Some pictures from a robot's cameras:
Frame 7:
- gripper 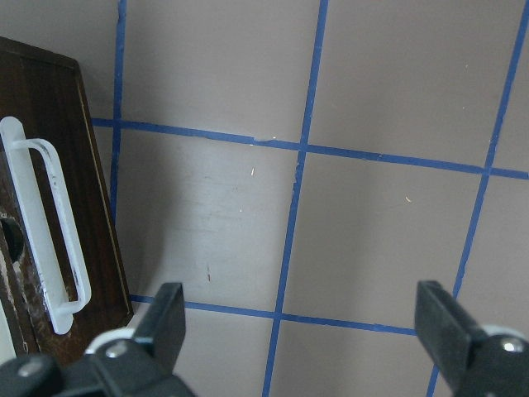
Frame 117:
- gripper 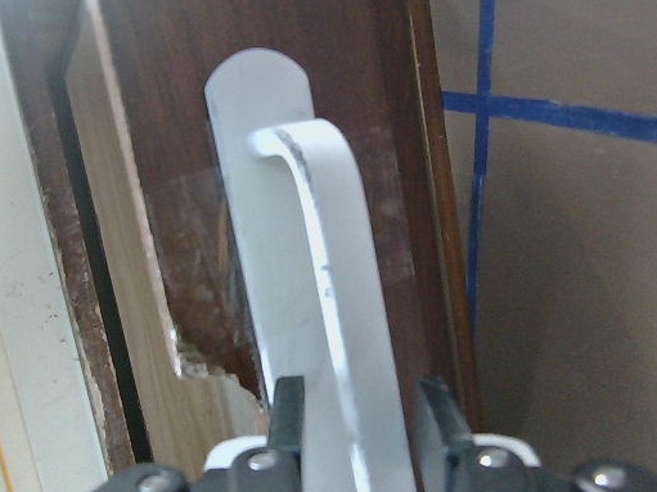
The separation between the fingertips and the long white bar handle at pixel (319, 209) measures 0.056 m.
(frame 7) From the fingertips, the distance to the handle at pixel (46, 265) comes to 0.293 m.
